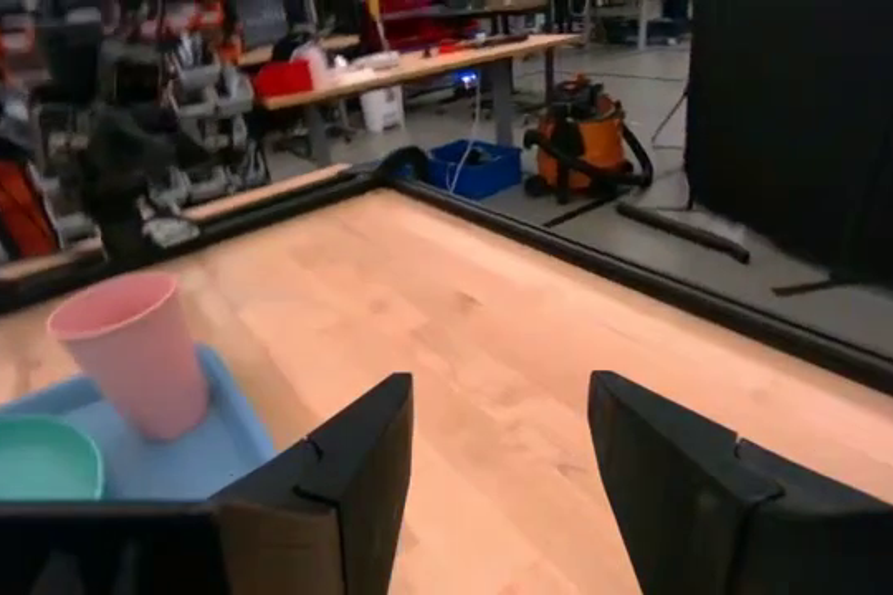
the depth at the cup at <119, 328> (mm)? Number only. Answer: 330
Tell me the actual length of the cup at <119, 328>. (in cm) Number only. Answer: 12
